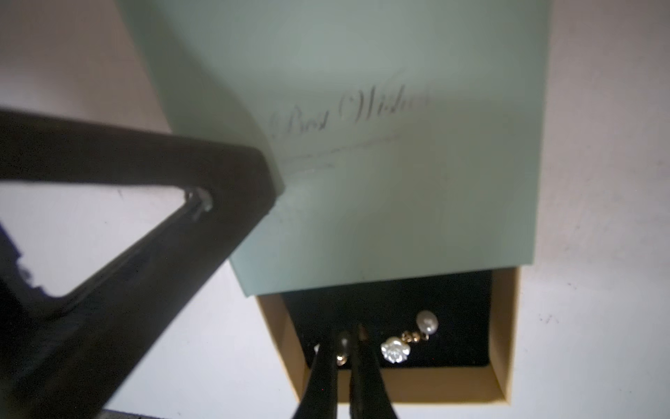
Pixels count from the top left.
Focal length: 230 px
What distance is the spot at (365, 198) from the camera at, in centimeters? 6.5 centimeters
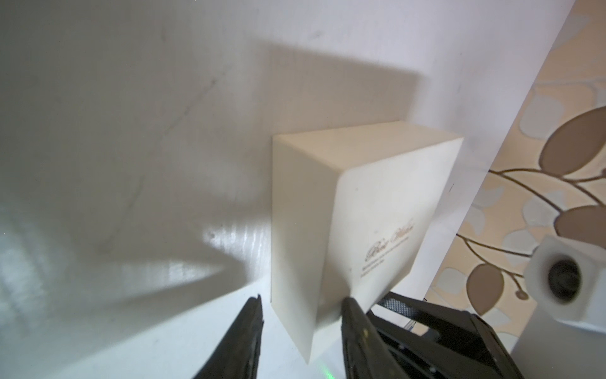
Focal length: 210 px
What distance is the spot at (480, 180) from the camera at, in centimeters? 35.8 centimeters
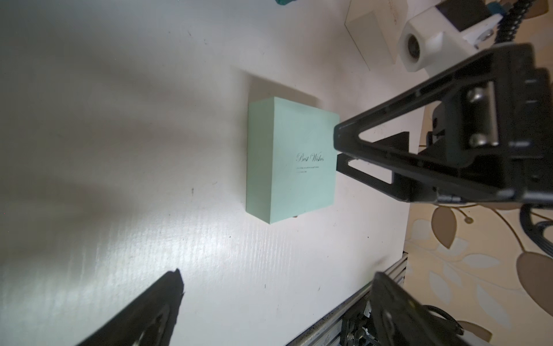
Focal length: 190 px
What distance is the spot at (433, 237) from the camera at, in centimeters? 58.0 centimeters
